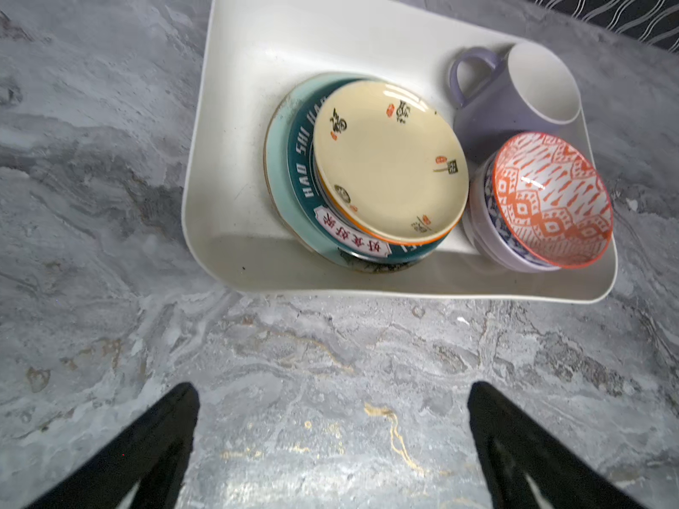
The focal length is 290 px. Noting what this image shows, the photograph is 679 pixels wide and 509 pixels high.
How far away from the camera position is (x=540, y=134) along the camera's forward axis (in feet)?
0.860

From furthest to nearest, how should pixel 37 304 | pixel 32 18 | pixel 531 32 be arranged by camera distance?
pixel 531 32 > pixel 32 18 > pixel 37 304

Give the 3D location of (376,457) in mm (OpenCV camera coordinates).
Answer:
(31, 159, 249)

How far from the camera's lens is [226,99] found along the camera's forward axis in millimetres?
267

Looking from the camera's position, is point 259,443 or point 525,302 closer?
point 259,443

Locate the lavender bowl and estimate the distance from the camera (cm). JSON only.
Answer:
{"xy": [476, 233], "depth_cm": 28.3}

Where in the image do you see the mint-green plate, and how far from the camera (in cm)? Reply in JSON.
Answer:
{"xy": [276, 162], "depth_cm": 24.8}

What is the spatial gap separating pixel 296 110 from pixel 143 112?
139 mm

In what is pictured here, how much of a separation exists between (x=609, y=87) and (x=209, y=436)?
0.675 metres

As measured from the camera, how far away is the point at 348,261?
25.2cm

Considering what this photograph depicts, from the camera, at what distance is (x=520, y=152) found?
271 millimetres

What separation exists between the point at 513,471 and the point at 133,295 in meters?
0.255

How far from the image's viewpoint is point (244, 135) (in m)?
0.271

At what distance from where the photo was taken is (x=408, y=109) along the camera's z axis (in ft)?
0.901

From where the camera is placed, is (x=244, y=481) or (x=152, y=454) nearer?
(x=152, y=454)

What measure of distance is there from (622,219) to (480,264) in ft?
0.816

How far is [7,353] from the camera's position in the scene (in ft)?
0.651

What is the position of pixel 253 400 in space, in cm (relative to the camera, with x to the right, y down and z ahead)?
(-6.9, 10.8, 23.3)

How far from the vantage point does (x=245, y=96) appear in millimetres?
279
